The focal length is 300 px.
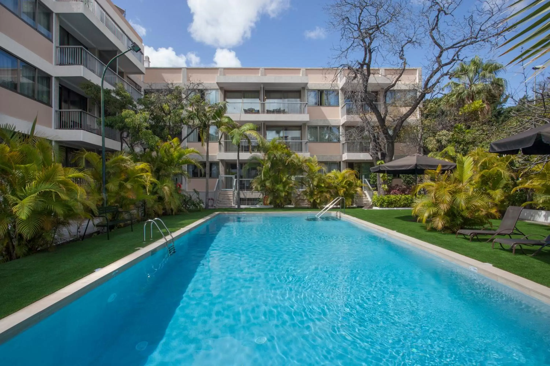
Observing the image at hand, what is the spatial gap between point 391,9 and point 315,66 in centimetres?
731

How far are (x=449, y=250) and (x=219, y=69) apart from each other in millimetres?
21806

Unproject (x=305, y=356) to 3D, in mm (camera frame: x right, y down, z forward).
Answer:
(354, 2029, 3488)

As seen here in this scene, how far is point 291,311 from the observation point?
462 centimetres

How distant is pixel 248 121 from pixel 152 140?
9.57 meters

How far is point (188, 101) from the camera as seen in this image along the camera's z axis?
19.9 meters

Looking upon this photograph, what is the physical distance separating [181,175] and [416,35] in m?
17.4

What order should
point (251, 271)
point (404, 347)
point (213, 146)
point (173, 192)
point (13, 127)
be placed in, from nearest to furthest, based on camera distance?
1. point (404, 347)
2. point (251, 271)
3. point (13, 127)
4. point (173, 192)
5. point (213, 146)

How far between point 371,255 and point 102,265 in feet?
20.6

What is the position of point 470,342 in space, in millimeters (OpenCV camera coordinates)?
(2464, 2012, 3760)

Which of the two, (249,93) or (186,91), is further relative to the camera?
(249,93)

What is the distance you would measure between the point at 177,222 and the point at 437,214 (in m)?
9.81

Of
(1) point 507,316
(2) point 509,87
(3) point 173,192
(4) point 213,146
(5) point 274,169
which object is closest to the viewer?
(1) point 507,316

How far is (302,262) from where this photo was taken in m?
7.22

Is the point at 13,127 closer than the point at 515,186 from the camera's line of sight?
Yes

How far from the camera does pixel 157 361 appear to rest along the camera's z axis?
3391 millimetres

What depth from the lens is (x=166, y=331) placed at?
4.04m

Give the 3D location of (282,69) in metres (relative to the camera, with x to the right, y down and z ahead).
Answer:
(0.59, -9.24, 24.34)

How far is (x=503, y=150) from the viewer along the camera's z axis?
6.27m

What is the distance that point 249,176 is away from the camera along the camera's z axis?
23.9 metres

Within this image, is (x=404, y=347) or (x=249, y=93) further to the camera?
(x=249, y=93)

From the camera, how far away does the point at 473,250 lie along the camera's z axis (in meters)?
7.06

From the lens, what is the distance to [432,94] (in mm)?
19703
